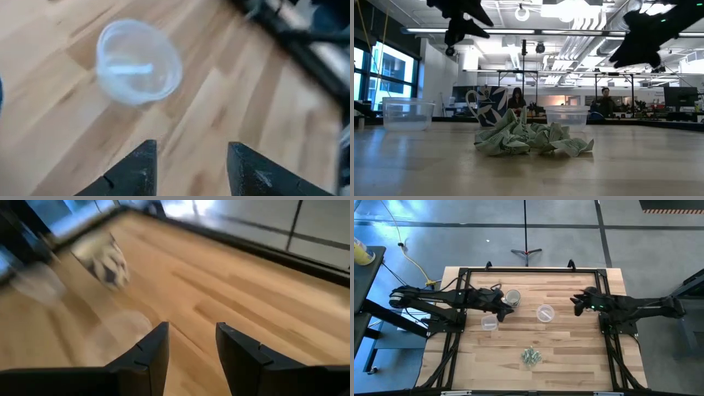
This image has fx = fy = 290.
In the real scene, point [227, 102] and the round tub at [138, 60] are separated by 16 cm, point to point.
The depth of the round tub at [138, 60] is 40 cm.
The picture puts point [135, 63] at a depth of 40 cm.
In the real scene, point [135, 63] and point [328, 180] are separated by 41 cm, point to point.
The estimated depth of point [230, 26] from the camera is 57 cm.
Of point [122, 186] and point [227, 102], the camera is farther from point [227, 102].
